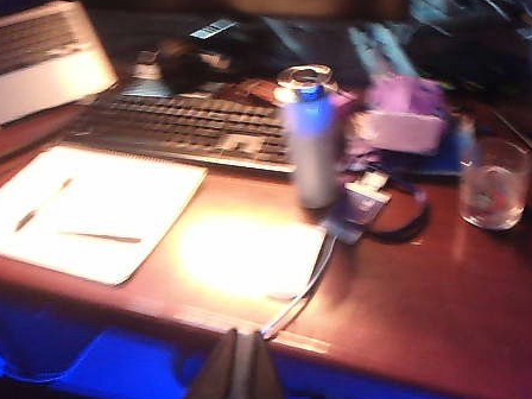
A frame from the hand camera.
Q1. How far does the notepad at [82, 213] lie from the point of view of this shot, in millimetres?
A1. 786 mm.

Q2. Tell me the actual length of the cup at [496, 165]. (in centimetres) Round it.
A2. 12 cm.

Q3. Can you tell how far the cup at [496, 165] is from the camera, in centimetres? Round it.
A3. 71 cm.

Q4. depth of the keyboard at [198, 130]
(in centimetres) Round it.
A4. 91 cm.

